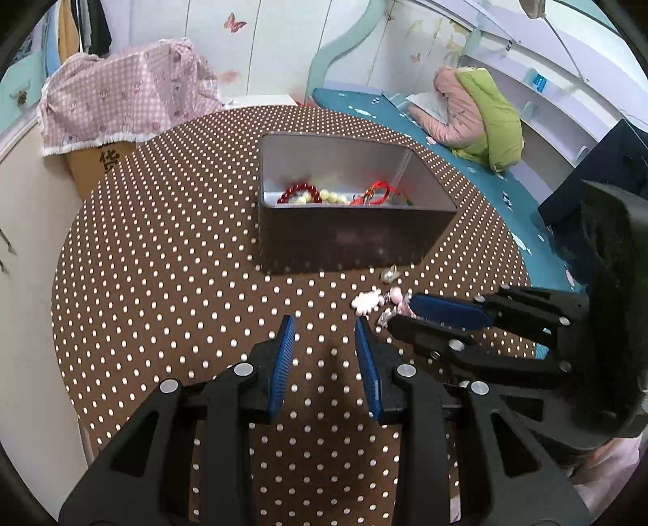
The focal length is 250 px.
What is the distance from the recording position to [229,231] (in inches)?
7.96

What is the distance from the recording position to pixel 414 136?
44.57 inches

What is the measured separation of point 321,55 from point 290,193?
1.491 meters

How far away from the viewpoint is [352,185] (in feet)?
0.797

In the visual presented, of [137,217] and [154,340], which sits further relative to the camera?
[137,217]

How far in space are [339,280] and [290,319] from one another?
82 millimetres

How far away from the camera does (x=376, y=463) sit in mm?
115

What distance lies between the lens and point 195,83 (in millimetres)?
830

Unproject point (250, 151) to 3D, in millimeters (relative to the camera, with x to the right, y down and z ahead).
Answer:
(-92, -137, 279)

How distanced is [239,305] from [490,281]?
246 millimetres

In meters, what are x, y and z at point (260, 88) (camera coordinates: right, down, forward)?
(-0.392, -1.067, 1.226)

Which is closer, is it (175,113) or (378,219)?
(378,219)

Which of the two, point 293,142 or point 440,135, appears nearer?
point 293,142

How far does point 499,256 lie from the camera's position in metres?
0.255

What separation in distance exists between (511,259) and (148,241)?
0.405m

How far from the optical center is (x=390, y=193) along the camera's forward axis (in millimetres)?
254

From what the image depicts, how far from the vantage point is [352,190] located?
24.8cm
